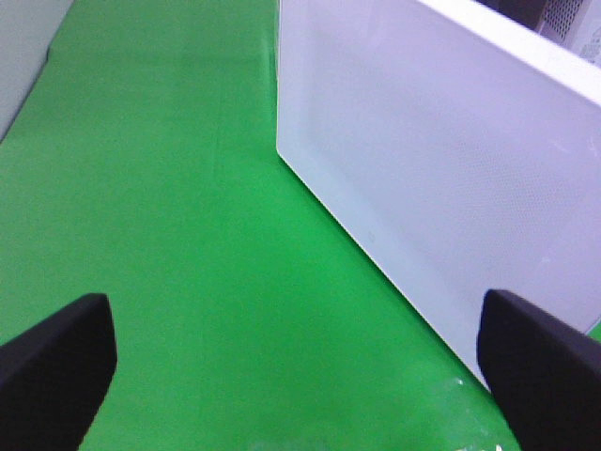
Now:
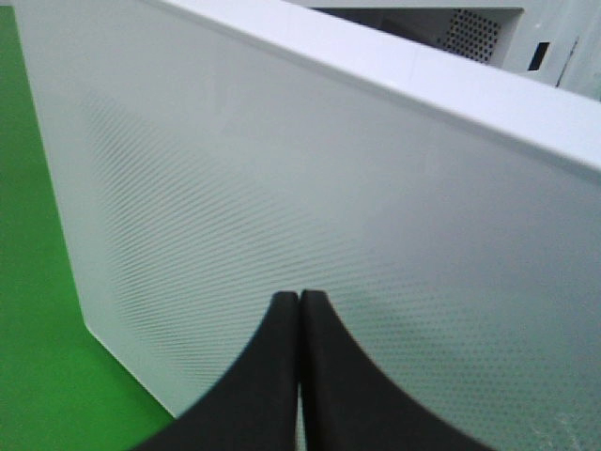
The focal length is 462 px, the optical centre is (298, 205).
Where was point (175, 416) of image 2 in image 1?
[318, 197]
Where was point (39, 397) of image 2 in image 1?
[246, 174]
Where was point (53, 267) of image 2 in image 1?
[254, 111]
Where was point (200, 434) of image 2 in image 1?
on the gripper
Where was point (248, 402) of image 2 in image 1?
on the gripper
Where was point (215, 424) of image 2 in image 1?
on the gripper
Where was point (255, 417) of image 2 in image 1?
on the gripper
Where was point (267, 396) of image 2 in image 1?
on the gripper
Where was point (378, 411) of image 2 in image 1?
on the gripper
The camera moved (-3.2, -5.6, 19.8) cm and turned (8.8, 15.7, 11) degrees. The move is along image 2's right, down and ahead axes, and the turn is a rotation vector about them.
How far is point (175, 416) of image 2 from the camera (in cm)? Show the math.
Match in image 1: (318, 197)
Lens distortion: small
Without the rotation = (318, 197) rotated by (-8.8, -15.7, -11) degrees = (195, 278)
Disparity in y = 278 - 416 = -138 px
Pixels from centre = 278 - 205 = 73 px
Depth = (focal length · move down - pixels from centre · move ahead) / disparity = (462 · (-5.6) - 73 · 19.8) / (-138) = (-2587.2 - 1445.4) / (-138) = -4032.6 / (-138) = 29.2 cm
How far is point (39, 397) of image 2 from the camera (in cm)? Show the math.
Match in image 1: (246, 174)
Lens distortion: small
Without the rotation = (246, 174) rotated by (-8.8, -15.7, -11) degrees = (112, 270)
Disparity in y = 270 - 397 = -127 px
Pixels from centre = 270 - 205 = 65 px
Depth = (focal length · move down - pixels from centre · move ahead) / disparity = (462 · (-5.6) - 65 · 19.8) / (-127) = (-2587.2 - 1287) / (-127) = -3874.2 / (-127) = 30.5 cm
